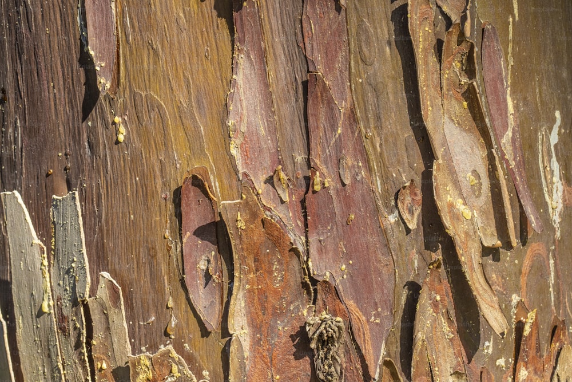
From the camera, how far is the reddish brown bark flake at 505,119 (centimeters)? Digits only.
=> 24.5
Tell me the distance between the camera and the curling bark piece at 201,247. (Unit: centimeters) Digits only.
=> 23.8
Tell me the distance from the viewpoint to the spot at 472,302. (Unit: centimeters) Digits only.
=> 24.1
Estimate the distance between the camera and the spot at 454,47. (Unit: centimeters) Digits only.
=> 23.9
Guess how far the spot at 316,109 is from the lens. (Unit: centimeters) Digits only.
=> 23.5
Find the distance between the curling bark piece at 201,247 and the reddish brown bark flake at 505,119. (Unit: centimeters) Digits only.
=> 13.0
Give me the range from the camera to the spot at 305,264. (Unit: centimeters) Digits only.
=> 23.5
